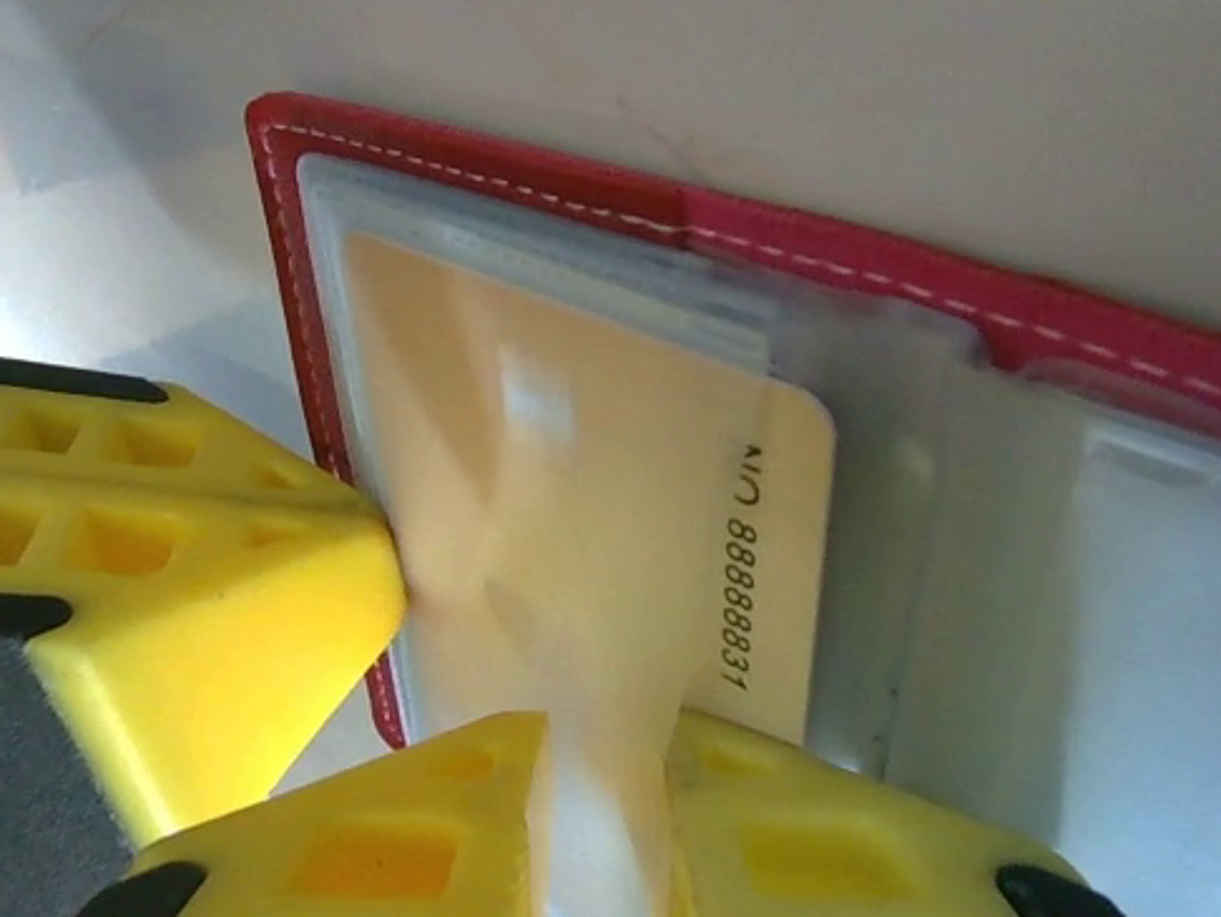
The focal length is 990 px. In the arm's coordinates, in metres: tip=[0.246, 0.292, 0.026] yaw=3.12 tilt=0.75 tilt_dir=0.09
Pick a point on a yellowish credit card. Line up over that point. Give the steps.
Yellowish credit card: pixel (566, 481)
Going straight down, the gripper lands at: (628, 735)
Offset right in the picture ≈ -0.009 m
Offset up in the picture ≈ 0.026 m
Picture right, in the arm's axes = (cos(yaw), sin(yaw)) = (cos(3.12), sin(3.12)) = (-1.000, 0.022)
Picture up, in the arm's axes = (-sin(yaw), cos(yaw)) = (-0.022, -1.000)
Move = offset right × picture right + offset up × picture up = -0.009 × (-1.000, 0.022) + 0.026 × (-0.022, -1.000) = (0.008, -0.026) m
Target = tip + move = (0.246, 0.292) + (0.008, -0.026) = (0.254, 0.266) m
Distance to move = √(0.008² + (-0.026)²) = 0.027 m
Lined up to begin with (within 0.02 m)? 0.027 ≥ 0.02, so no
